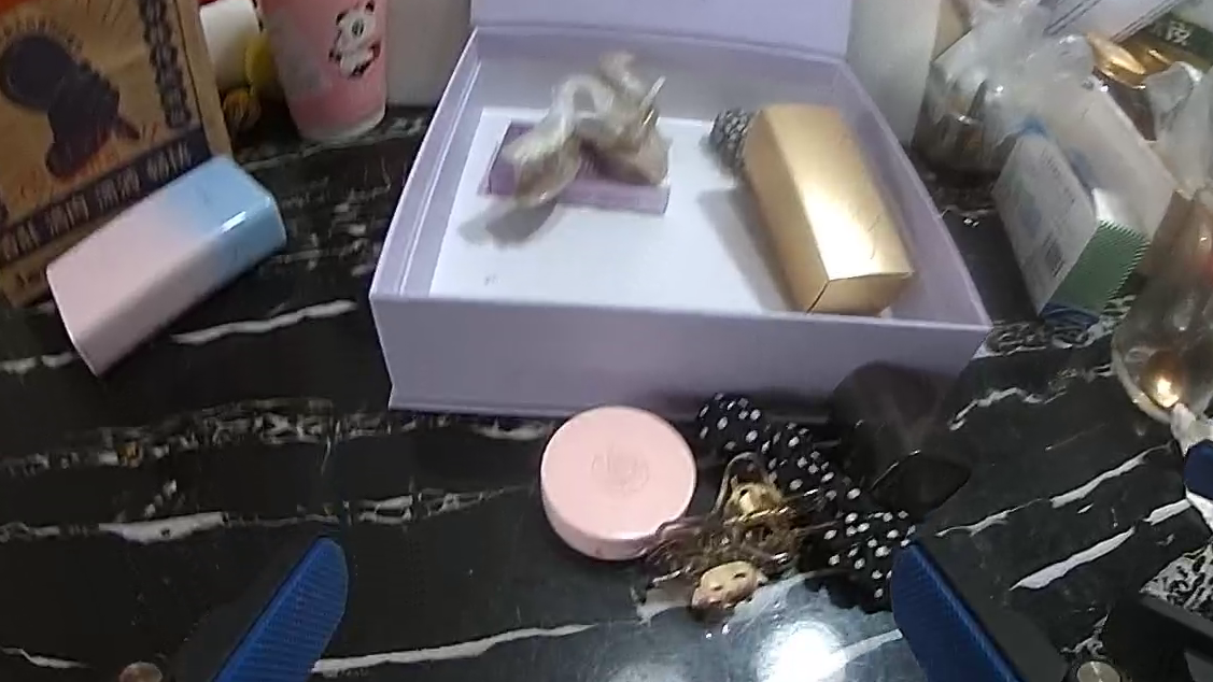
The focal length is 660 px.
(1) Give me the depth of the polka-dot scrunchie.
[A] 30.3cm
[B] 68.5cm
[C] 45.6cm
[D] 20.2cm
Solution: [D] 20.2cm
(2) To grasp the small pink disc @ [618, 474], what opening width is needed?
[A] 5.3cm
[B] 1.3cm
[C] 2.6cm
[D] 10.9cm
Solution: [A] 5.3cm
(3) Depth estimate for the small pink disc @ [618, 474], please.
[A] 11.5cm
[B] 21.1cm
[C] 38.6cm
Solution: [B] 21.1cm
